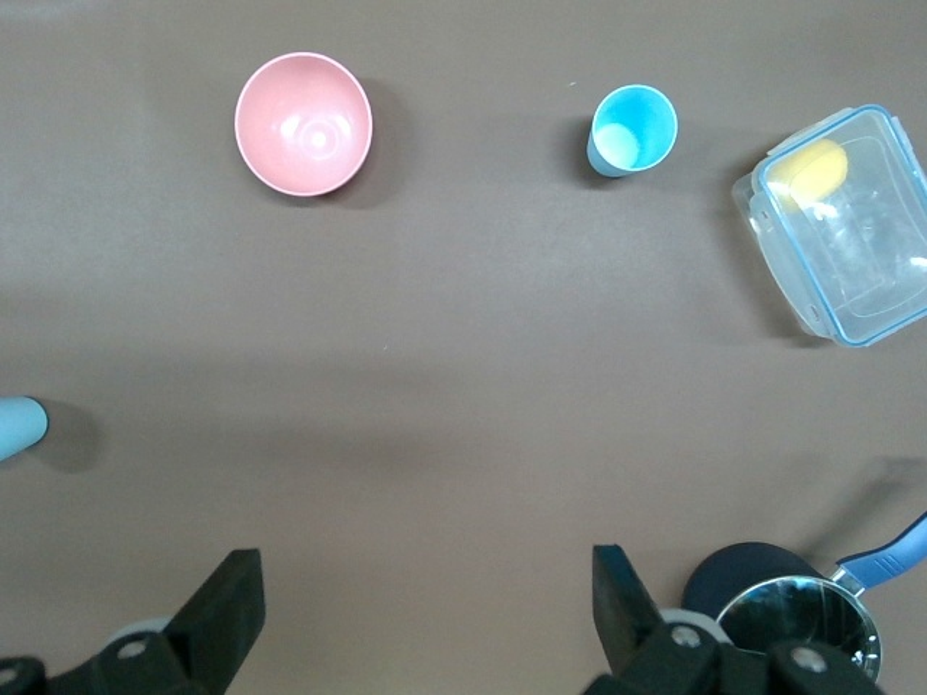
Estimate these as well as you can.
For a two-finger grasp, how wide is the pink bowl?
Around 5.3 inches

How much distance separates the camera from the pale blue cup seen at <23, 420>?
Around 23.6 inches

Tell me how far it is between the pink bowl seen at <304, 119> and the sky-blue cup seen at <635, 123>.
Around 13.5 inches

